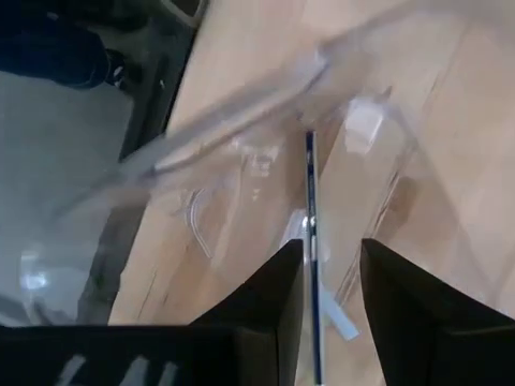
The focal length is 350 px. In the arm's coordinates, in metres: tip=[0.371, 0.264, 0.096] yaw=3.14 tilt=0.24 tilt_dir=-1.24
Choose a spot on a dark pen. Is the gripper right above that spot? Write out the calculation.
Dark pen: at (309, 204)
Going straight down, the gripper lands at: (333, 201)
Gap right in the image ≈ -0.015 m
Gap up in the image ≈ -0.002 m
Image right, in the arm's axes = (cos(yaw), sin(yaw)) = (cos(3.14), sin(3.14)) = (-1.000, 0.002)
Image up, in the arm's axes = (-sin(yaw), cos(yaw)) = (-0.002, -1.000)
Move = gap right × image right + gap up × image up = -0.015 × (-1.000, 0.002) + (-0.002) × (-0.002, -1.000) = (0.015, 0.002) m
New position = tip + move = (0.371, 0.264) + (0.015, 0.002) = (0.386, 0.266) m
Distance to move = √(0.015² + 0.002²) = 0.015 m
Lined up (within 0.02 m)? 0.015 < 0.02, so yes
